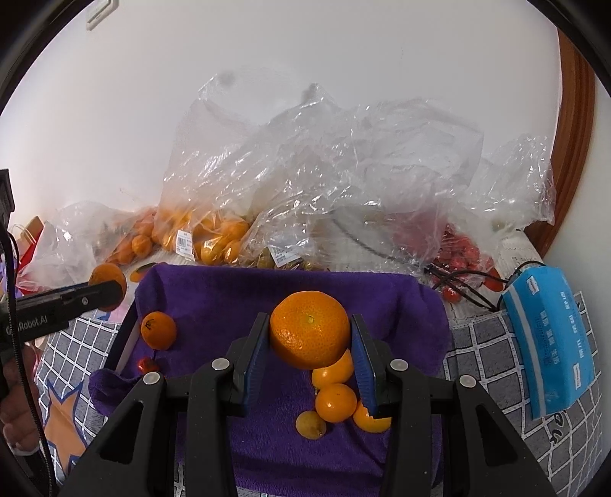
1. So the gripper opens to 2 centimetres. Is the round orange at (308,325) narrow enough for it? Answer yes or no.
no
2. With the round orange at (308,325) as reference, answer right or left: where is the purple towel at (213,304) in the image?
left
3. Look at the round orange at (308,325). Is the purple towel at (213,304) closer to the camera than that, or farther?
farther
